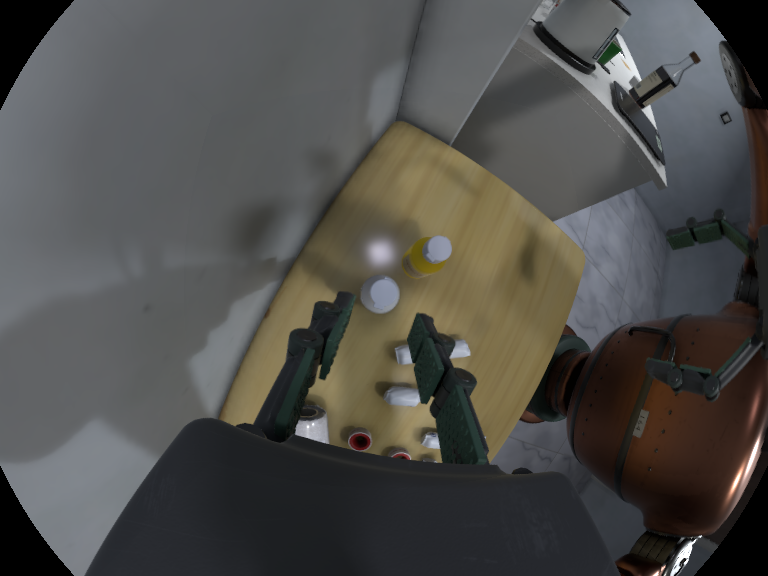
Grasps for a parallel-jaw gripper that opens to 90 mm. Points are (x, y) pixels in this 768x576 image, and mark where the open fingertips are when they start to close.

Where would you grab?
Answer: [[413, 235], [441, 277]]

